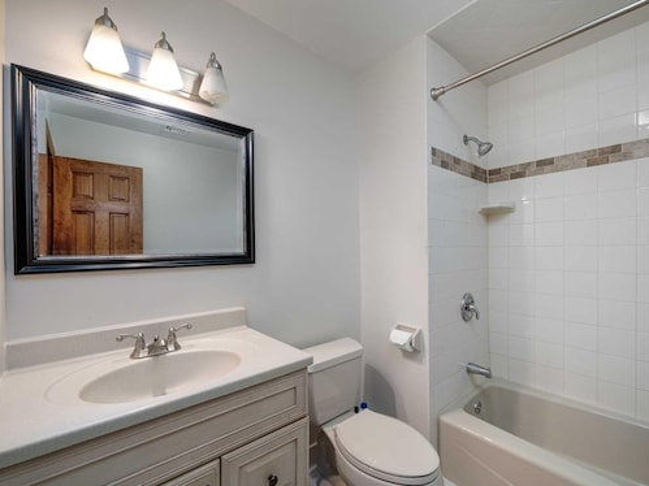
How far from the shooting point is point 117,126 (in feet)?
3.79

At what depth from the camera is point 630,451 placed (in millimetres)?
1428

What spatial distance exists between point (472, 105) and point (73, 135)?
6.82ft

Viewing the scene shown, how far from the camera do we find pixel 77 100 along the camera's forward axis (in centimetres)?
108

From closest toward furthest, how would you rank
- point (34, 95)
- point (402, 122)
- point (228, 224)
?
point (34, 95) < point (228, 224) < point (402, 122)

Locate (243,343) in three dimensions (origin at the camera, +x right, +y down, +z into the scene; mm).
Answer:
(-319, 409, 1194)

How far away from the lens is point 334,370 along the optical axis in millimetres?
1409

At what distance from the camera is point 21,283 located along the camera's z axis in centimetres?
97

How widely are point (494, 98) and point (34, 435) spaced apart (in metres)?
2.64

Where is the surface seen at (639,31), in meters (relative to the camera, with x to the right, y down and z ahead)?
(1.62, -1.08, 1.52)

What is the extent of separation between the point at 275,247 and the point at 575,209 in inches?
67.9

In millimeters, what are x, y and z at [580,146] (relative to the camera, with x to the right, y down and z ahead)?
(1471, -549, 1677)

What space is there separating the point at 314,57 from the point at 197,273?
1.36 m

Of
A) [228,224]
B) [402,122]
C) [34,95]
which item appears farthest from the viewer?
[402,122]

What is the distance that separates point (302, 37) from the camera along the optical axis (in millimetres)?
1645

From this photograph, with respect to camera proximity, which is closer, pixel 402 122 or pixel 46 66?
pixel 46 66

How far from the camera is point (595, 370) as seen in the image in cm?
159

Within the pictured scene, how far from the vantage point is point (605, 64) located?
1614mm

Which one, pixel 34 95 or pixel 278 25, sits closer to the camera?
pixel 34 95

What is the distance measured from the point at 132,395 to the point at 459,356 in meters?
1.65

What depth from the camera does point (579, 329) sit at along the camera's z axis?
1.65 metres

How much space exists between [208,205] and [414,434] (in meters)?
1.34

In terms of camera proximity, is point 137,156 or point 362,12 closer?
point 137,156
